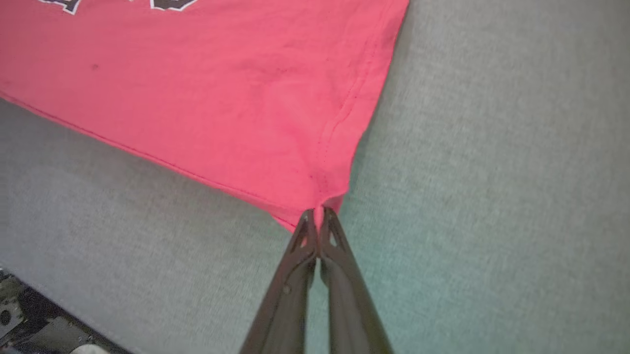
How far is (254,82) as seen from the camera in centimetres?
16.4

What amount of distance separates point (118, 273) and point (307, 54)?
20.2 cm

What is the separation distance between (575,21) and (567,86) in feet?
0.22

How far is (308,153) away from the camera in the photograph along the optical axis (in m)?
0.15

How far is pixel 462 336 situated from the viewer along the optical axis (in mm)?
139

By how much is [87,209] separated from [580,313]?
0.33 m

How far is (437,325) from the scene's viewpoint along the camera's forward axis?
14.1 cm

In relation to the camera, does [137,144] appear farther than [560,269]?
Yes

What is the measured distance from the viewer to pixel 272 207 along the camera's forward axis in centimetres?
14.5

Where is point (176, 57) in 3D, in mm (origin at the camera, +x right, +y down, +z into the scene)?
(-101, -101, 172)

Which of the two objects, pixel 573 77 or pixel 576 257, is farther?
pixel 573 77

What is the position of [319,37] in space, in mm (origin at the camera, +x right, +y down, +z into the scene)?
(3, -109, 163)

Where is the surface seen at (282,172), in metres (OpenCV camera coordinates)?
(-0.020, -0.015, 0.150)

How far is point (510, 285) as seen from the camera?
0.14 meters

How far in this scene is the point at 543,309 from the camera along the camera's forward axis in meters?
0.14

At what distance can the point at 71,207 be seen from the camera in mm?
176

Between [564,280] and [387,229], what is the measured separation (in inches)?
4.33

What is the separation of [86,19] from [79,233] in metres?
0.17

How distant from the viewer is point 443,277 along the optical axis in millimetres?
144

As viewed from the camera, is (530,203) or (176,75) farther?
(176,75)

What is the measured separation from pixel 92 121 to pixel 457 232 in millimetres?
263
